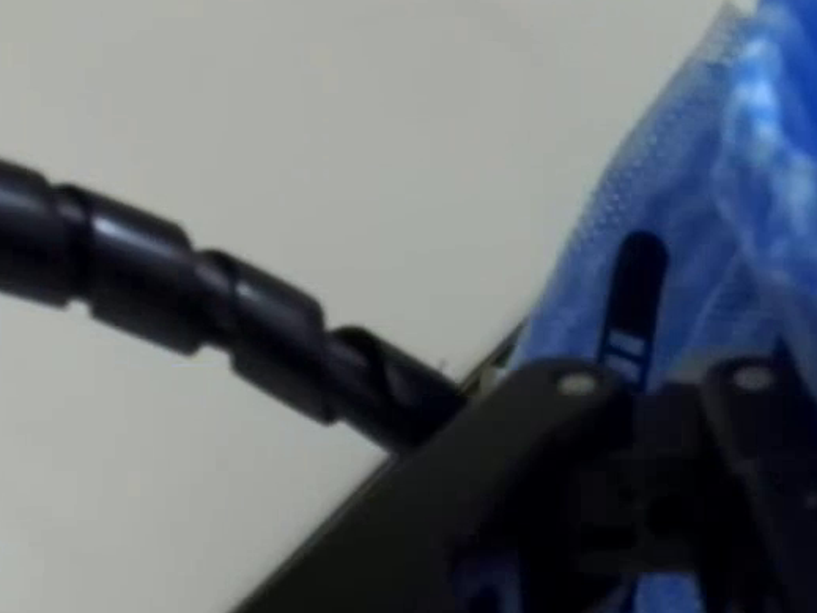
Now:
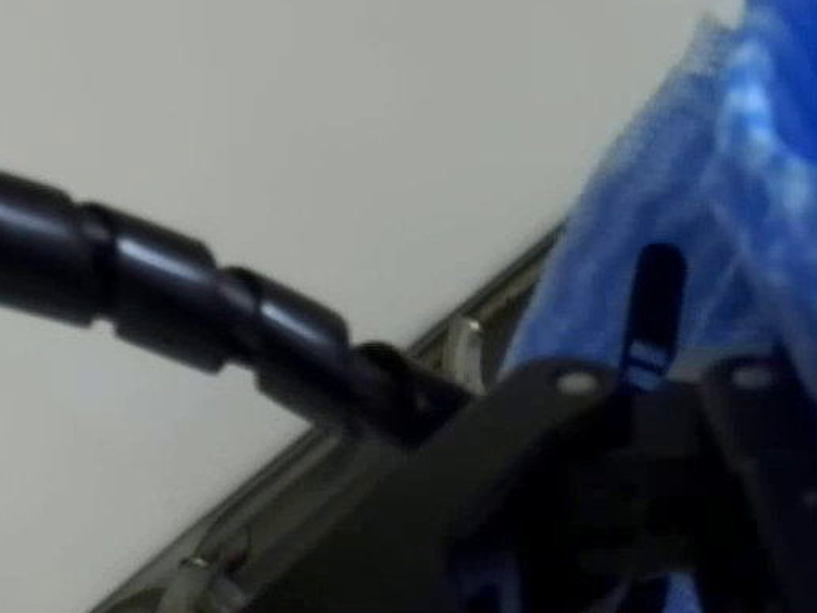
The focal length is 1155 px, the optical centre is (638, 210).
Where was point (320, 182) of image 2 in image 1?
[338, 248]
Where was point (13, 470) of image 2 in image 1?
[48, 575]
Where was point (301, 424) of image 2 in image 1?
[338, 494]
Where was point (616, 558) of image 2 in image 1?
on the gripper
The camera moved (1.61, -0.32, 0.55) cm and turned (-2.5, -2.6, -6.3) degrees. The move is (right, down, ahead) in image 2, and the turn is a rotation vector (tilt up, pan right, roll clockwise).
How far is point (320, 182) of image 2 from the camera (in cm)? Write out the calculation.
Same point in image 1: (338, 248)
Lens distortion: small
Corrected for the turn = (338, 248) rotated by (2.5, 2.6, 6.3) degrees = (394, 168)
Parallax in x = 394 - 320 = 74 px
Pixels from centre = 394 - 638 = -244 px
Depth = (focal length * move right - pixels from centre * move ahead) / parallax = (1155 * 1.61 - (-244) * 0.55) / 74 = (1859.55 - (-134.2)) / 74 = 1993.75 / 74 = 26.9 cm
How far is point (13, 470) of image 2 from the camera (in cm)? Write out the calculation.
Same point in image 1: (48, 575)
Lens distortion: small
Corrected for the turn = (48, 575) rotated by (2.5, 2.6, 6.3) degrees = (87, 451)
Parallax in x = 87 - 13 = 74 px
Pixels from centre = 87 - 638 = -551 px
Depth = (focal length * move right - pixels from centre * move ahead) / parallax = (1155 * 1.61 - (-551) * 0.55) / 74 = (1859.55 - (-303.05)) / 74 = 2162.6 / 74 = 29.2 cm
